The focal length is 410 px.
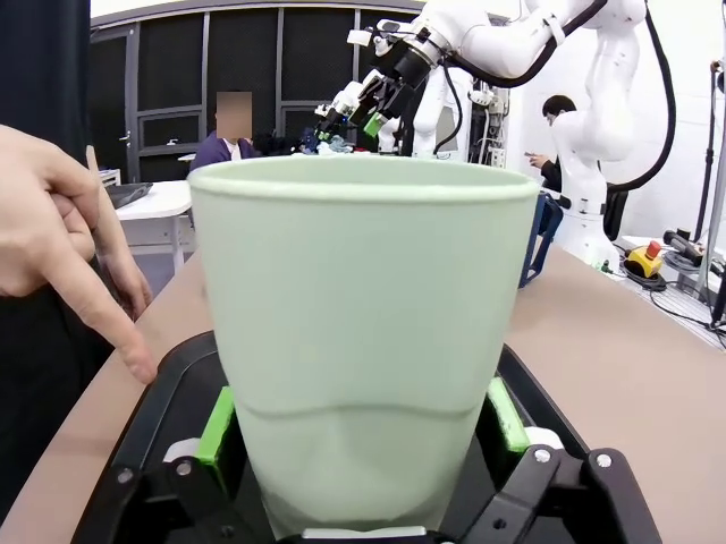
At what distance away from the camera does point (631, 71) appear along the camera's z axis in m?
0.703

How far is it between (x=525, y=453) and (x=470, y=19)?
0.726 meters

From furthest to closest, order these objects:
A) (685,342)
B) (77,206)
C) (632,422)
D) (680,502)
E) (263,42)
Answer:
1. (263,42)
2. (685,342)
3. (632,422)
4. (77,206)
5. (680,502)

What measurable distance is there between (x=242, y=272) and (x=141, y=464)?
18.9 cm

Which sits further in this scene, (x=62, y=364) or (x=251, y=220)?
(x=62, y=364)

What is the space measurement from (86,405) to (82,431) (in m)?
0.030

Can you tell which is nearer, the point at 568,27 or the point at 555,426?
the point at 555,426

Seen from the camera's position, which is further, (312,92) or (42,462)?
(312,92)

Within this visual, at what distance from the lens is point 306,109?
430.2 centimetres

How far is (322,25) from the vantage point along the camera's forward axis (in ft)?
13.002

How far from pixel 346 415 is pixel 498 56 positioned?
2.287ft

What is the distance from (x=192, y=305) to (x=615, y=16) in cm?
95.4

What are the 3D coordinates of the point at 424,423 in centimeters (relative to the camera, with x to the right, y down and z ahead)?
(1.3, 3.0, 8.2)

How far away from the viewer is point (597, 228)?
2.704 ft

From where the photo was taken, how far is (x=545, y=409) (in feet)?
0.783

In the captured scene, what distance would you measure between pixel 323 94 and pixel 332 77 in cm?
22.3

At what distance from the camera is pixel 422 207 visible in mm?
60

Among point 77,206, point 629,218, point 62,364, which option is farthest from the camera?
point 629,218

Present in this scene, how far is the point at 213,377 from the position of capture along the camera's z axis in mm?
278

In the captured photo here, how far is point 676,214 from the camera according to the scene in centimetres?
229.3

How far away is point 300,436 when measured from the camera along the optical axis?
82 mm

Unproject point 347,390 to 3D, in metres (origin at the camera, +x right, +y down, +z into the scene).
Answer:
(-0.003, 0.021, 0.074)

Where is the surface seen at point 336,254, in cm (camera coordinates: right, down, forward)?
(-0.4, -0.4, 6.2)
